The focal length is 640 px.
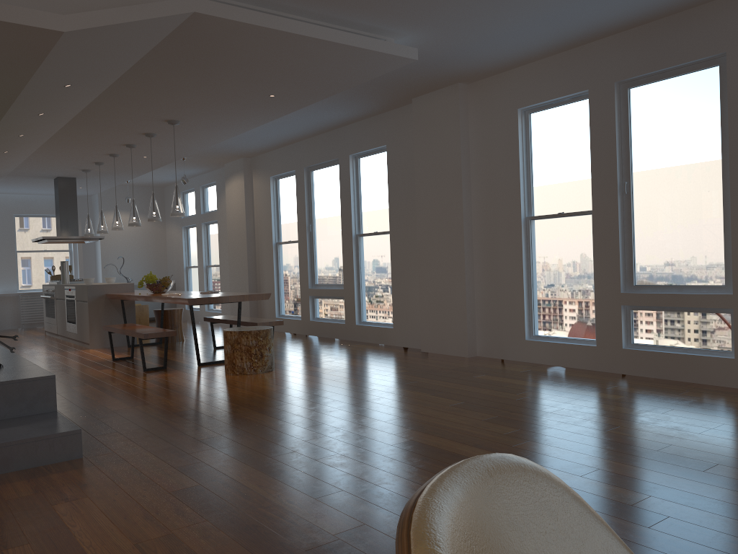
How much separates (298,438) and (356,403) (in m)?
0.91

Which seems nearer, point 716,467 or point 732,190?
point 716,467

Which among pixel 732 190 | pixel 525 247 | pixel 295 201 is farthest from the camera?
pixel 295 201

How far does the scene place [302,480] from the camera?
2890 mm

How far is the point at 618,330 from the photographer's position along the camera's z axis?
5.16 meters

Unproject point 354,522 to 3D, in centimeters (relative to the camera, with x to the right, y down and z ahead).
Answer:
(-6, 92, 239)

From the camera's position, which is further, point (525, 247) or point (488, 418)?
point (525, 247)

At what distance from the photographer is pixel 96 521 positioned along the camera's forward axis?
2493mm

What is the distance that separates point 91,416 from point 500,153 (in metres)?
4.15

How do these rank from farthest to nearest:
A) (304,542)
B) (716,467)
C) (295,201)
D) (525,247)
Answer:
1. (295,201)
2. (525,247)
3. (716,467)
4. (304,542)

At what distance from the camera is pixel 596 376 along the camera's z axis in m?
5.07

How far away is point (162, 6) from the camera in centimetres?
374

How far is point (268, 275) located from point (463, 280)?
4257 mm

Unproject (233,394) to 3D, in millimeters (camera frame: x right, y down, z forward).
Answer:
(-1043, 905, 4907)

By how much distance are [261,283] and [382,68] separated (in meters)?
5.46

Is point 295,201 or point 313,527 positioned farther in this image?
point 295,201

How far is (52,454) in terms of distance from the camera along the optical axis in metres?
3.29

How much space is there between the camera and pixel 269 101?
6005 mm

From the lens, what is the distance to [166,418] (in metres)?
4.20

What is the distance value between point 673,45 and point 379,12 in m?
2.19

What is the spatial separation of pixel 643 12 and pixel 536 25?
0.75 m

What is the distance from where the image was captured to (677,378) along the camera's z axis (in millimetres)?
4786

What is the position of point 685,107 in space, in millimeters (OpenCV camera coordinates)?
(2340, -1257, 4732)
